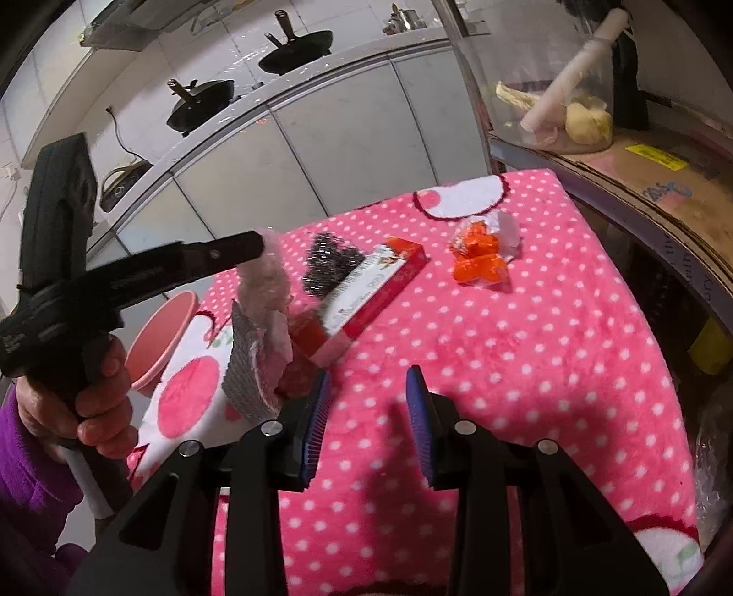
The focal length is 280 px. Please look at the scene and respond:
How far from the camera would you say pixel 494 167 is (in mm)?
432

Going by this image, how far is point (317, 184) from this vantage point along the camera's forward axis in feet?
2.78

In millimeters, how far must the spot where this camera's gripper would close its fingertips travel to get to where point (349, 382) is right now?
76

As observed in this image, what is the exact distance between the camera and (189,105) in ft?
2.21

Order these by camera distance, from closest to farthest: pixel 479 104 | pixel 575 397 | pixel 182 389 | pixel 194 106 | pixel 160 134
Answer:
pixel 575 397 → pixel 182 389 → pixel 479 104 → pixel 194 106 → pixel 160 134

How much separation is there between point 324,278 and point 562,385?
20.8cm

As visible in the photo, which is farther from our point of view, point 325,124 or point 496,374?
point 325,124

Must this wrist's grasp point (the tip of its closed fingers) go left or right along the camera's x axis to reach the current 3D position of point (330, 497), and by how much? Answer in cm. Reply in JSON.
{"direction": "left", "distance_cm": 2.4}

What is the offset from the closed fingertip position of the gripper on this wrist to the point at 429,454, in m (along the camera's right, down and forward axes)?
(0.017, 0.008, -0.058)

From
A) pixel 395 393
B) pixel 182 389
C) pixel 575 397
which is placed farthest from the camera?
pixel 182 389

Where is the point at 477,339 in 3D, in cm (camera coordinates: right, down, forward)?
(7.6, 2.6, 18.2)

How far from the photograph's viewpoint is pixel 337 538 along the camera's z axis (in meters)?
0.12

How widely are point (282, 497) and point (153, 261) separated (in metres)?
0.16

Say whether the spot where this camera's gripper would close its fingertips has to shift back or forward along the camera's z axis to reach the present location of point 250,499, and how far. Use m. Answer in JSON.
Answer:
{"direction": "back", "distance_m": 0.079}

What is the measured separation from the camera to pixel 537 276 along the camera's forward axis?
0.19 meters

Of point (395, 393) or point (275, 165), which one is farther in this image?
point (275, 165)

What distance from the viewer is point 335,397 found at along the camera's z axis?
0.20m

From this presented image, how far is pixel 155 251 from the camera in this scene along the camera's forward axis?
0.10m

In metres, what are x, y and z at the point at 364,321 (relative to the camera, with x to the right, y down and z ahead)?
(-0.002, 0.016, 0.226)

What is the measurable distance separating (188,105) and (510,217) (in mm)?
1093

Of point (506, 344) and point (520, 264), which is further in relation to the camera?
point (520, 264)

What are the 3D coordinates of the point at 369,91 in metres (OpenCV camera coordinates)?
(0.008, -0.629, 0.675)

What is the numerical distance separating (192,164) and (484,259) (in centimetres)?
92.1

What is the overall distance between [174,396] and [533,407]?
0.35 m

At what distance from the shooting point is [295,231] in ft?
1.30

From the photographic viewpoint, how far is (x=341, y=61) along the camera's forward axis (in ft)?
1.94

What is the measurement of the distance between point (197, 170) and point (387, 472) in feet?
3.15
